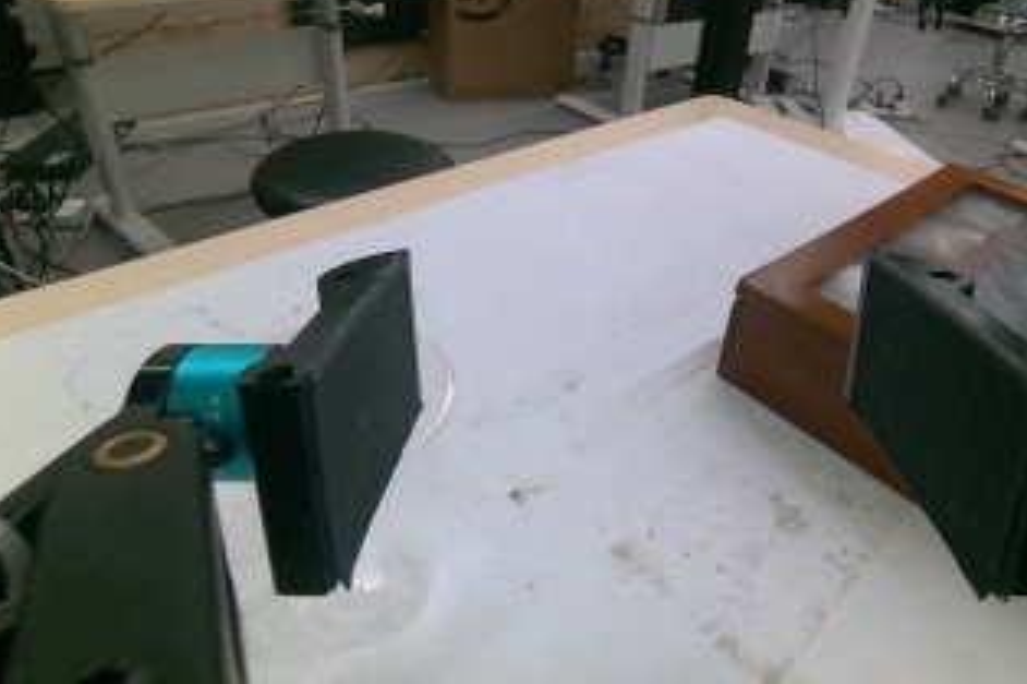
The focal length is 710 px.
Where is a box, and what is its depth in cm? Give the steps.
Pixel: (502, 11)
Endpoints: (430, 6), (577, 6)
Apparent size = 577 - 430 = 147 px
Real size ≈ 53.7 cm
Depth = focal length × real size / apparent size = 710 × 53.7 / 147 = 259.4 cm
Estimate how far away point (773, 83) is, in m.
2.92
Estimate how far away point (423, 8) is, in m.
2.62
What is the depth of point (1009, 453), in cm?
7.3
